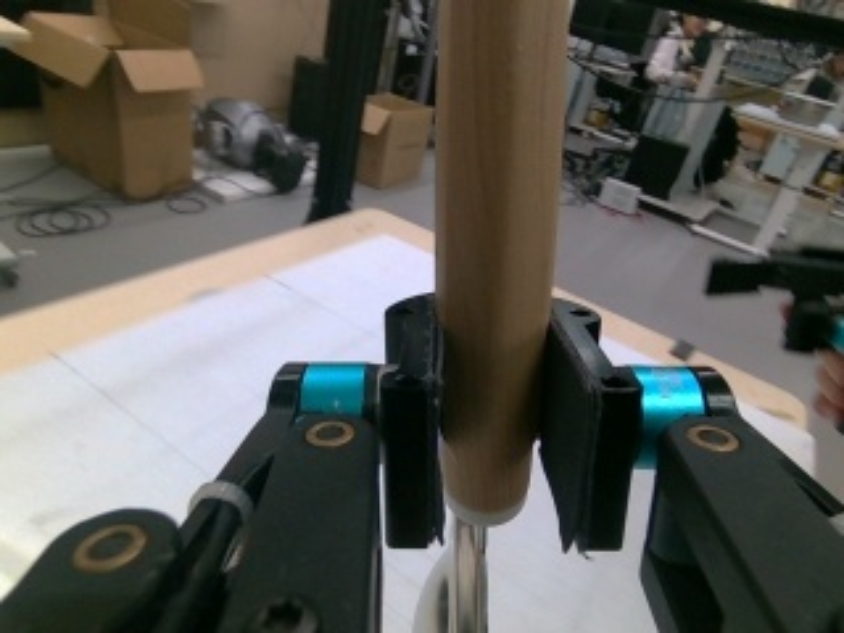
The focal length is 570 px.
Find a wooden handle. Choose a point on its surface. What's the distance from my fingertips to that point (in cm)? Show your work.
Where the fingertips would meet: at (481, 354), depth ~ 11.4 cm
Wooden handle: at (505, 35), depth ~ 7.7 cm
Forward = object depth - fingertip depth = 7.7 - 11.4 = -3.7 cm
Right of the fingertips ~ 0.0 cm
Down from the fingertips ~ -4.5 cm
Straight-line distance = sqrt(forward**2 + right**2 + down**2) = sqrt((-3.7)**2 + 0.0**2 + (-4.5)**2) = 5.8 cm
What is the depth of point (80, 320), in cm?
45.4
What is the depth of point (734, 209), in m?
3.698
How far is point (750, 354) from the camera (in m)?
2.013
